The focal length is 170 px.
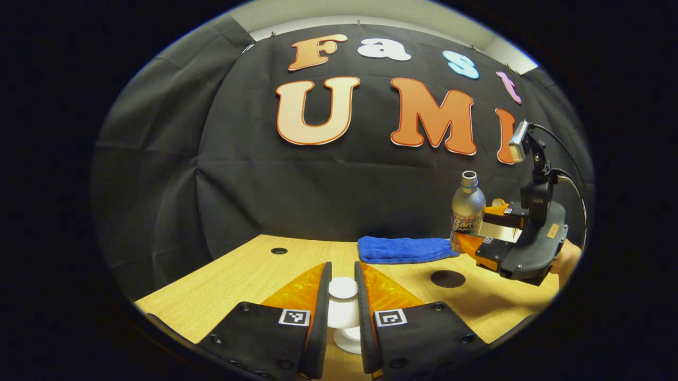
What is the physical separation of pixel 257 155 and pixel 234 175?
0.131 metres

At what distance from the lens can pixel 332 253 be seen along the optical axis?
21.85 inches

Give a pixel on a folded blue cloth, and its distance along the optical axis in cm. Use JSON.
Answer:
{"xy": [405, 250], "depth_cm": 49.8}

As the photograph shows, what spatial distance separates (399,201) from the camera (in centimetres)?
59.3

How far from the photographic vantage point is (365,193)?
604 mm

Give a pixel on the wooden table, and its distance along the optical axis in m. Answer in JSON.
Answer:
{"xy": [233, 280], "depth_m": 0.295}

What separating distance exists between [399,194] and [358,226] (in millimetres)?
205

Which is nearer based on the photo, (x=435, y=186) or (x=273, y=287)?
(x=273, y=287)

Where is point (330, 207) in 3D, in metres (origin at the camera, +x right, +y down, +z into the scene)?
(-0.034, 0.056, 0.627)

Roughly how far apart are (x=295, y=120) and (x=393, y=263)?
25.70 inches

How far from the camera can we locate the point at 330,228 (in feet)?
2.123

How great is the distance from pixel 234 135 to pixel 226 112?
13.9 centimetres

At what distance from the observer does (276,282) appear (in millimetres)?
335

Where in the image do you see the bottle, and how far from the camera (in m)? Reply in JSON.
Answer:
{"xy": [467, 209], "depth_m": 0.226}

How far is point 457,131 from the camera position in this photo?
1.628 feet

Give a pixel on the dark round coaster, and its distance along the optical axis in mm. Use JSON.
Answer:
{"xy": [447, 279], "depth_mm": 320}

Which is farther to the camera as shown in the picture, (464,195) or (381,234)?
(381,234)

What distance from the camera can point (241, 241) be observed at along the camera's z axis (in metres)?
0.630

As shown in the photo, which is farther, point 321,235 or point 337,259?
point 321,235

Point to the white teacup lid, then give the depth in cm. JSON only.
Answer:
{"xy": [342, 307], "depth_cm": 8.3}

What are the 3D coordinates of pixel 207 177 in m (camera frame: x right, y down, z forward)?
(-0.541, -0.079, 0.539)

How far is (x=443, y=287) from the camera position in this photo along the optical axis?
0.960 feet
